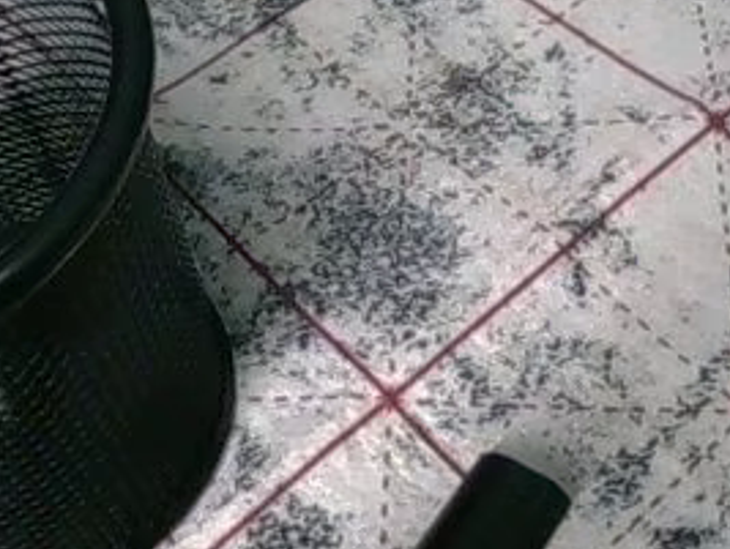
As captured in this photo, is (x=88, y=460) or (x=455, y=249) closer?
(x=88, y=460)

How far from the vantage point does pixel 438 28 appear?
0.267 meters

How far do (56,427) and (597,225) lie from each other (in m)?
0.128

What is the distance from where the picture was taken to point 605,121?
9.78 inches

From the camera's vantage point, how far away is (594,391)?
8.39 inches

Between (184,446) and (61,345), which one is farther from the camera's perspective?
(184,446)

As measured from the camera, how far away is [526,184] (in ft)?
0.787

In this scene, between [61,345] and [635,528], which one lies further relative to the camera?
[635,528]

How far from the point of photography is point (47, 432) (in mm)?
151

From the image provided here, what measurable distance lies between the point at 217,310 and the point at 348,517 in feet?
0.170

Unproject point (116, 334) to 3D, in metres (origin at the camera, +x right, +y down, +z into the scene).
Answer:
(-0.035, 0.008, 0.152)

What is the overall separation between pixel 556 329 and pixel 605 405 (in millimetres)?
19

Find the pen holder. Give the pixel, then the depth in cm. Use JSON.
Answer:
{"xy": [45, 424], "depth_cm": 15.0}

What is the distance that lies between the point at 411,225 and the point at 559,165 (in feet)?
0.121

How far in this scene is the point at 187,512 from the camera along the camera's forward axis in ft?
0.670

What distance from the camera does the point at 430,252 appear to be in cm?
23.2

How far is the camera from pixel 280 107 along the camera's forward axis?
0.839 feet

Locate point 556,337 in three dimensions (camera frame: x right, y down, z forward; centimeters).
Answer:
(3.9, 1.3, 22.0)
